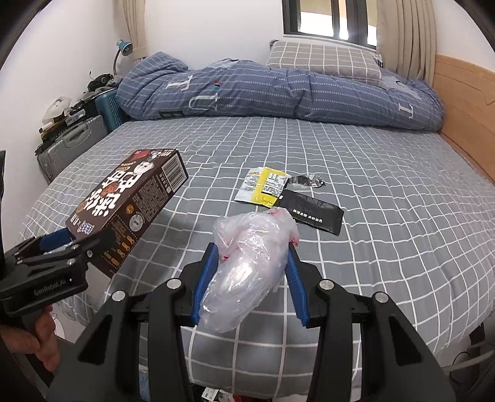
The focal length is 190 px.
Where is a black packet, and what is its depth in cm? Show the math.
Location: (318, 214)
Endpoints: (277, 199), (342, 222)
Apparent span = √((342 − 277)² + (222 − 199)²) = 69 px
Physical span ≈ 11.7 cm
Distance = focal length × physical span ÷ apparent span = 190 × 11.7 ÷ 69 = 32.2 cm
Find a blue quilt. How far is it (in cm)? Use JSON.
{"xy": [160, 88], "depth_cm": 79.3}
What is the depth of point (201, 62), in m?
0.992
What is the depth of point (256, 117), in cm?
77.0
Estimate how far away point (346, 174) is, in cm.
40.2
